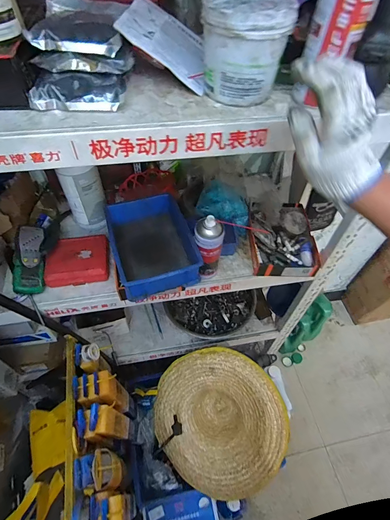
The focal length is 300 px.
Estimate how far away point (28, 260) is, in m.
0.69
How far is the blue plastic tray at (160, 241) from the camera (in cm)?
70.9
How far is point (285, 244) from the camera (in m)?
0.77
